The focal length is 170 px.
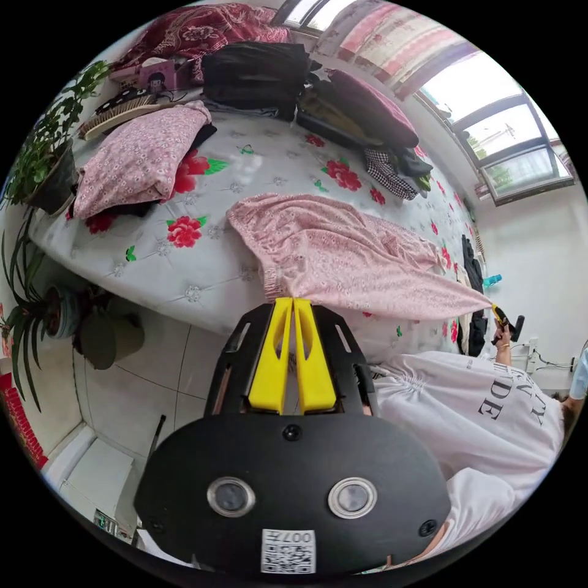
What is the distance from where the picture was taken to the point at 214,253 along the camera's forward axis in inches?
12.87

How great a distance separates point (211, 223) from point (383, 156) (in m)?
0.62

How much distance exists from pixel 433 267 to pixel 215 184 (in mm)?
893

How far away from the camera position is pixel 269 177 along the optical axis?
38.9cm

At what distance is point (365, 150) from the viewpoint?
1.602ft

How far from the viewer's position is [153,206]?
0.914 ft

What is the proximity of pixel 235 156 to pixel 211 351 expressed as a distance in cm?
104.2

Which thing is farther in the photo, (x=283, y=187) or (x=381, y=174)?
(x=381, y=174)

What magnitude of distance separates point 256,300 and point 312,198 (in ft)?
0.95

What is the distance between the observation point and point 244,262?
1.141ft

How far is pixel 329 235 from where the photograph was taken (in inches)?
15.92

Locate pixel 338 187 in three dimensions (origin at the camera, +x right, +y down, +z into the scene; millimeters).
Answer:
(135, -356, 474)

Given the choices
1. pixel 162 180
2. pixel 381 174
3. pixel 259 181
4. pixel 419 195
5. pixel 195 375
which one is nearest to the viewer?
pixel 162 180

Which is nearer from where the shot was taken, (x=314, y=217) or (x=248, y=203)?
(x=248, y=203)

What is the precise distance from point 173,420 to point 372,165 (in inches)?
72.43

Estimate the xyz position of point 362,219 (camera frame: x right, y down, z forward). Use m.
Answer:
(0.198, -0.235, 0.457)

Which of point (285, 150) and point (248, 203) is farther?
point (285, 150)

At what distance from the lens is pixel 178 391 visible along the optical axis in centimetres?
89.2

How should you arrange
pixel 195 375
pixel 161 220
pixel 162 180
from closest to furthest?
pixel 162 180
pixel 161 220
pixel 195 375

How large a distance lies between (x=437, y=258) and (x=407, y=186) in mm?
354

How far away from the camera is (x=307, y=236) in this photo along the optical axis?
38.7 centimetres

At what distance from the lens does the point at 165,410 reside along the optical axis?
32.75 inches

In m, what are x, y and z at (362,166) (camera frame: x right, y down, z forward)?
(0.264, -0.529, 0.537)
